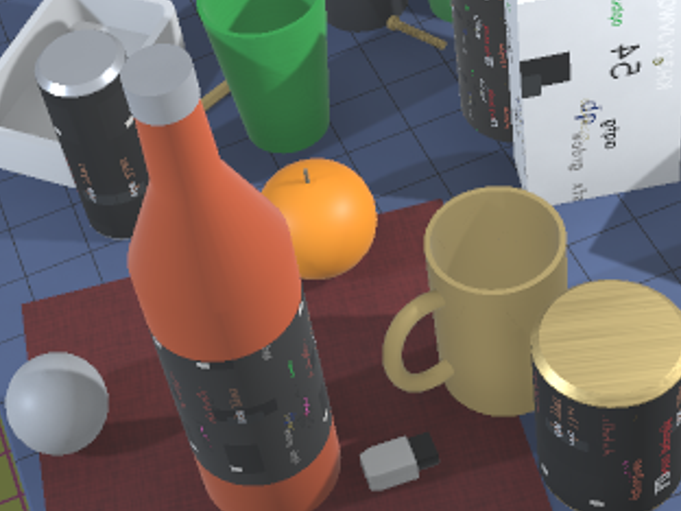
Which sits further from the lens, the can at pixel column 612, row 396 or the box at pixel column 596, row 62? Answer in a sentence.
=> The box is deeper.
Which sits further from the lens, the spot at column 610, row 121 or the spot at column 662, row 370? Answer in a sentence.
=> The spot at column 610, row 121 is deeper.
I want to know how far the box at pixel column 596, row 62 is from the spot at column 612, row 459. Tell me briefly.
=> Estimated: 22.4 cm.
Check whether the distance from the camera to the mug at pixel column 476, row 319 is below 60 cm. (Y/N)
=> N.
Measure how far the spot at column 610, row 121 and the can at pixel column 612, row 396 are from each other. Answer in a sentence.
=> My estimate is 22.1 cm.
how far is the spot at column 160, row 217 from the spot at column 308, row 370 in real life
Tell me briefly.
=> roughly 13.2 cm
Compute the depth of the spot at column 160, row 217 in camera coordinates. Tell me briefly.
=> Estimated at 71.4 cm.
